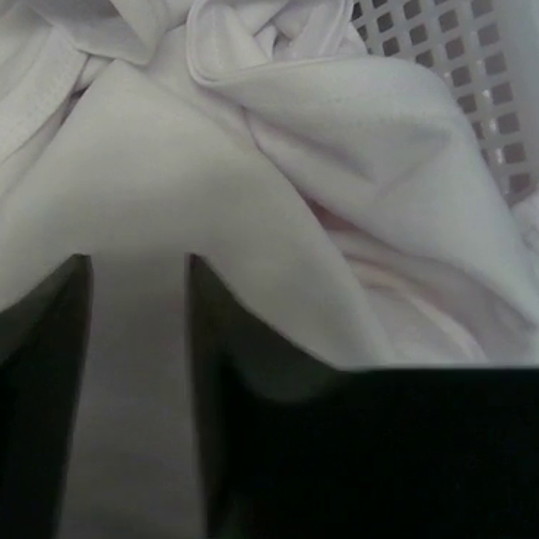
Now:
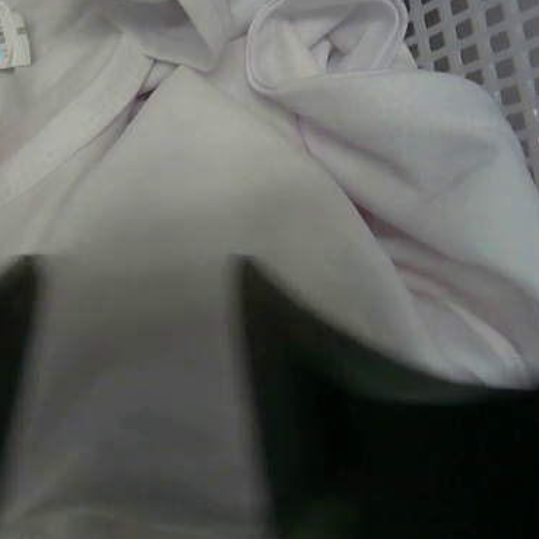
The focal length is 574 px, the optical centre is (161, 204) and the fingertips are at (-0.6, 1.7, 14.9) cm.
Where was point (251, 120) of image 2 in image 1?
[194, 115]
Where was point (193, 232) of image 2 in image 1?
[137, 241]
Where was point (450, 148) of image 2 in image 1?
[401, 136]
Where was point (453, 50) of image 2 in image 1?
[402, 31]
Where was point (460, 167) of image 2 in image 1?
[413, 156]
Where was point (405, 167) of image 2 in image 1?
[356, 158]
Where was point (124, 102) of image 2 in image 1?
[57, 102]
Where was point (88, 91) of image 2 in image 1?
[17, 90]
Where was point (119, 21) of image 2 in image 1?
[47, 13]
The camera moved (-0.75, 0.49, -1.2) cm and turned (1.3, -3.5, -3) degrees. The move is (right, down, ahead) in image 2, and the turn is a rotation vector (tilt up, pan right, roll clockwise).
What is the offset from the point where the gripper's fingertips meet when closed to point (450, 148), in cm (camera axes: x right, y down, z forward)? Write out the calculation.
In image 1: (401, 136)
Lens distortion: small, but the shift is too small to rely on once the turn is undone
Depth ≈ 16.2 cm
Right of the camera = (x − centre x) × depth ÷ focal length = (450 − 161) × 16.2 ÷ 574 = 8.2 cm
Down from the camera = (y − centre y) × depth ÷ focal length = (148 − 204) × 16.2 ÷ 574 = -1.6 cm
From the fingertips = (right, down, depth) − fingertips = (8.2, -1.6, 16.2) − (-0.6, 1.7, 14.9) = (8.8, -3.3, 1.3) cm
Is that point where the fingertips would close? no
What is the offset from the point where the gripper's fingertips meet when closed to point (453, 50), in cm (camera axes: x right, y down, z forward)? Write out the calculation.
In image 1: (402, 31)
Lens distortion: small
Corrected for the turn = (402, 31) rotated by (-1.3, 3.5, 3) degrees = (451, 54)
Disparity in y = 54 − 50 = 4 px, too small to triangulate
Depth ≈ 23.2 cm
Right of the camera ≈ 12.0 cm
Down from the camera ≈ -6.3 cm
From the fingertips = (right, down, depth) − fingertips = (12.0, -6.3, 23.2) − (-0.6, 1.7, 14.9) = (12.6, -8.0, 8.3) cm
Is that point where the fingertips would close? no
